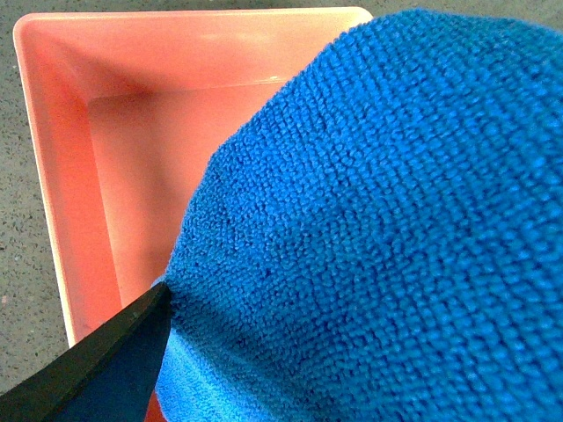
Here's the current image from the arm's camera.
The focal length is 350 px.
Please report the distance between the lens and the blue ribbed towel seen at column 377, row 221. Tell me briefly. -> Maybe 6.4 cm.
What's farther from the viewpoint: the point at column 399, row 88 or the point at column 19, row 47? Answer in a sentence. -> My answer is the point at column 19, row 47.
For the point at column 186, row 16 and the open salmon-pink bin seen at column 115, row 167, whose distance to the camera is larger? Answer in a sentence. -> I think the open salmon-pink bin seen at column 115, row 167.
The point at column 40, row 212 — depth? Answer in a sentence. -> Its depth is about 27.9 cm.
Kindly provide the distance between the open salmon-pink bin seen at column 115, row 167 and the blue ribbed towel seen at column 377, row 221. Tell me briefly. -> Close to 28.7 cm.
